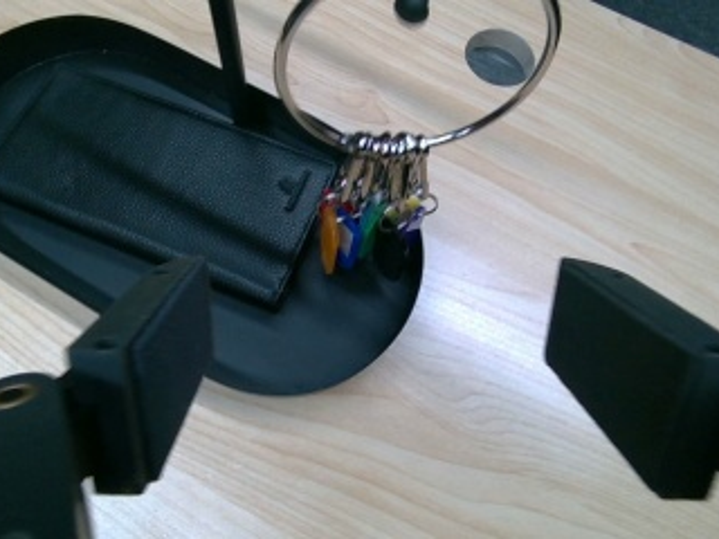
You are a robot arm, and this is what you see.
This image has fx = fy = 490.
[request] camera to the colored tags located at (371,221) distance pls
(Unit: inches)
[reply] 9.6 in
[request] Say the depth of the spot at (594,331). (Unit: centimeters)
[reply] 8.9 cm
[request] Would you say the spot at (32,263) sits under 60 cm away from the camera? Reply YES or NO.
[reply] YES
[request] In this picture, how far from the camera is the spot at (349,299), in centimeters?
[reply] 28.1 cm
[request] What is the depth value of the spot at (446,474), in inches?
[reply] 10.3 in
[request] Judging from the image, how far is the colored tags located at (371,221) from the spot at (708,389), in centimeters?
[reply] 18.4 cm
